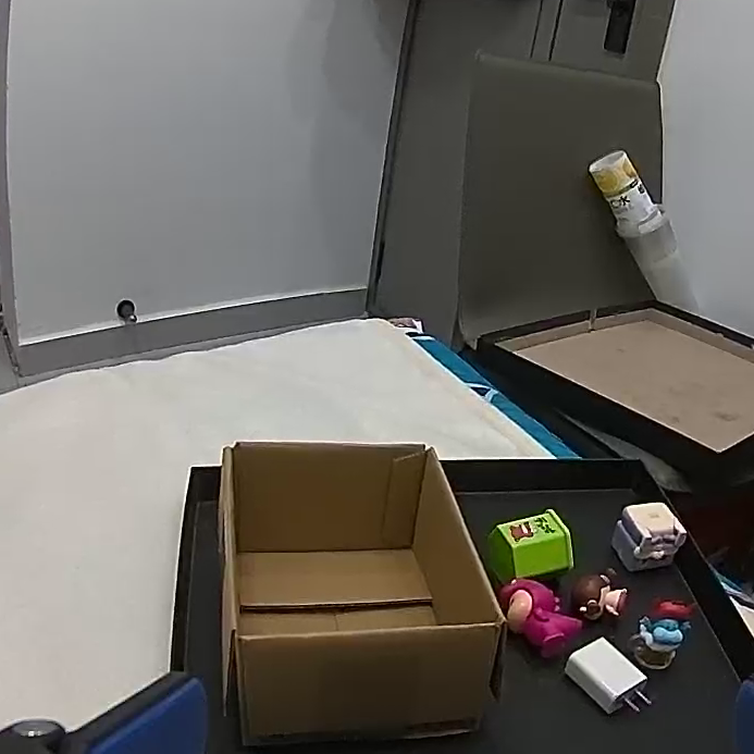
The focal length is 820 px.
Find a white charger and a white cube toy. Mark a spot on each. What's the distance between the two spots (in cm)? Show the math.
White charger: pixel (608, 677), depth ≈ 54.9 cm
White cube toy: pixel (652, 535), depth ≈ 65.8 cm
Gap across the image ≈ 10.7 cm
Depth gap = 65.8 - 54.9 = 10.9 cm
Total distance = √(gap across the image² + depth gap²) = √(10.7² + 10.9²) = 15.3 cm
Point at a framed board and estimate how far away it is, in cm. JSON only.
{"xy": [646, 383], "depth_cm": 103.7}
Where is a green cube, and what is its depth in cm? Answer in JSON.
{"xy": [532, 546], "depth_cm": 61.9}
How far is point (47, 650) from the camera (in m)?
0.510
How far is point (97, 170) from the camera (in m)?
1.515
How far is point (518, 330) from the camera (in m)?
1.057
